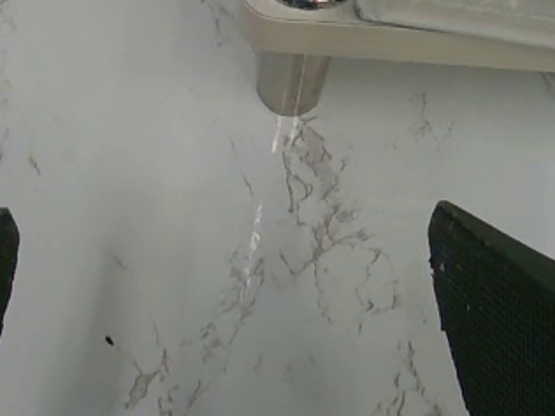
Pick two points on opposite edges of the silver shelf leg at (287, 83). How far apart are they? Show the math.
Actual span ≈ 2.3 cm
Edges: (258, 81), (322, 87)
Span in the image = sqrt((322 - 258)^2 + (87 - 81)^2) = 64 px
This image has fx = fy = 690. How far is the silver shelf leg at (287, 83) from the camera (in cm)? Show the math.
Depth = focal length * actual span / span in the image = 690 * 2.3 / 64 = 24.8 cm
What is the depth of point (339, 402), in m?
0.201
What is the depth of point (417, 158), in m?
0.239
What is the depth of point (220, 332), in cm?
21.0
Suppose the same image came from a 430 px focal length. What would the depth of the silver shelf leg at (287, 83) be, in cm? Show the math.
Depth = focal length * actual span / span in the image = 430 * 2.3 / 64 = 15.5 cm
